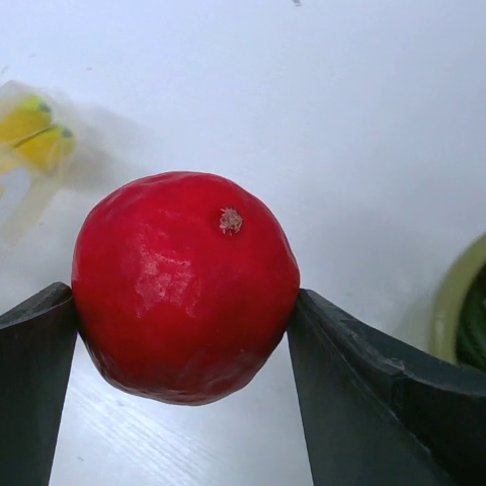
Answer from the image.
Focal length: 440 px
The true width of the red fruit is 6.4 centimetres.
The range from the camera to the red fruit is 10.8 centimetres.
